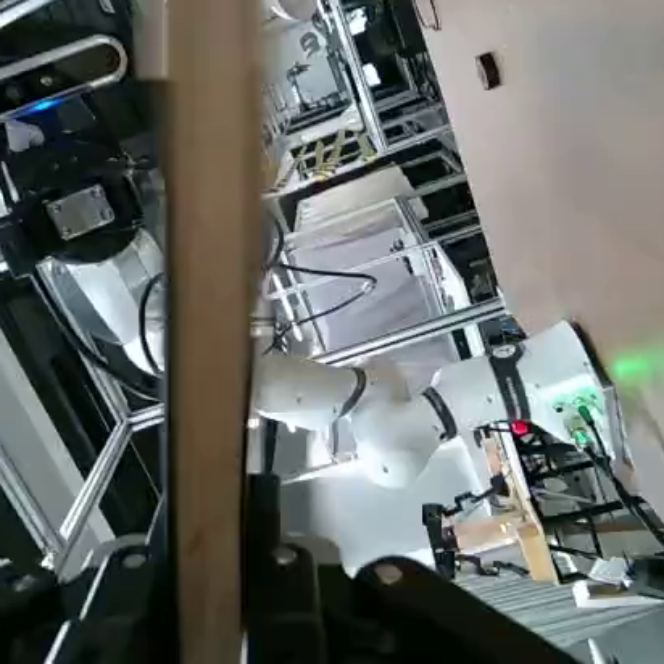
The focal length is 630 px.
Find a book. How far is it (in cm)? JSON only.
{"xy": [213, 213], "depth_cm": 8.9}
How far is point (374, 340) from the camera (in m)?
1.746
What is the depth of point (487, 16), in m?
0.908
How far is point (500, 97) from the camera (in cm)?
99.9
